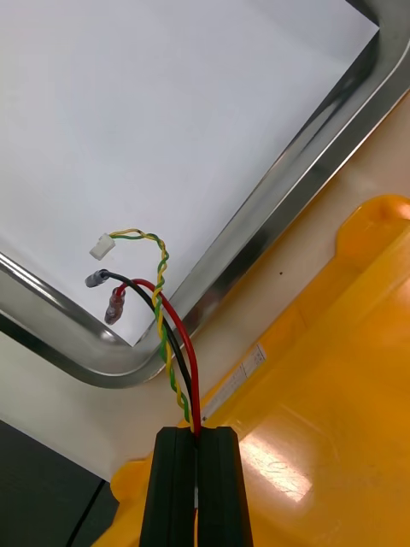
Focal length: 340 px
- What's the depth of the tray seen at <283, 214> in this frame (centimeters)?
- That's 16.3 cm.
- What's nearer the camera in this picture, the spot at pixel <78, 341> or the spot at pixel <93, 422>?
- The spot at pixel <78, 341> sits closer.
- So how far away from us is the spot at pixel <213, 184> in this picture (centimeters)?
- About 18.7 cm.
